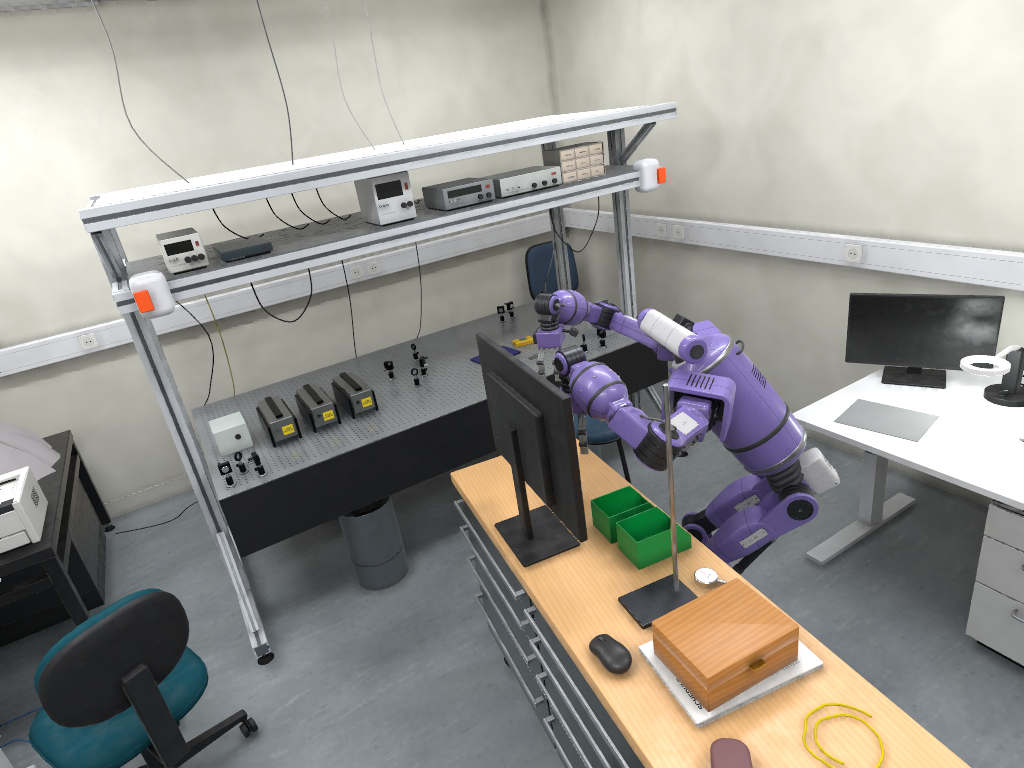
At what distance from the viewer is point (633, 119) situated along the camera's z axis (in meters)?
2.927

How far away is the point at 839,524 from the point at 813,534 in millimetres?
146

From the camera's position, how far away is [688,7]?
3450mm

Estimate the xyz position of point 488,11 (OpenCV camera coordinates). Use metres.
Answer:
(-0.156, -2.478, 4.278)

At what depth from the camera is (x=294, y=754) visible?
2.276m

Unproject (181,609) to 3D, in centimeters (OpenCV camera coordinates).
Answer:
(-97.6, 66.6, 189.9)

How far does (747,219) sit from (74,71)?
362.1cm

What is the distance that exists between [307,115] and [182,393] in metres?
1.869

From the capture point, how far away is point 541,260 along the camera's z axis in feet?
15.707

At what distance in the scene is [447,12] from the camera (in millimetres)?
4146

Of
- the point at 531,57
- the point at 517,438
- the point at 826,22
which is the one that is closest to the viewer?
the point at 517,438

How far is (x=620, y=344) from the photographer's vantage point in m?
3.304

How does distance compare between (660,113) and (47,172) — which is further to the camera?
(47,172)

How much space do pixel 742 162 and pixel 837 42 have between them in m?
0.731

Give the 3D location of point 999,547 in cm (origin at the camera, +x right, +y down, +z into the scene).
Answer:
(155.8, 52.2, 205.5)

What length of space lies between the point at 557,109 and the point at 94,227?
3503 millimetres

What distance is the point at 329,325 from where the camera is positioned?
14.207 feet

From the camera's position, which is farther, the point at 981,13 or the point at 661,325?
the point at 981,13

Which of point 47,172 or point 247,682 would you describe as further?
point 47,172

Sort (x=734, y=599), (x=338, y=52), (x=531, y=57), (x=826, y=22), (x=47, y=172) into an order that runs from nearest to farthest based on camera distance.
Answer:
(x=734, y=599), (x=826, y=22), (x=47, y=172), (x=338, y=52), (x=531, y=57)

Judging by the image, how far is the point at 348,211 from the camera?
4.183 m

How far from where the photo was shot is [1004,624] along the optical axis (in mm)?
2123

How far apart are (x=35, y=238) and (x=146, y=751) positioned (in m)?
2.705
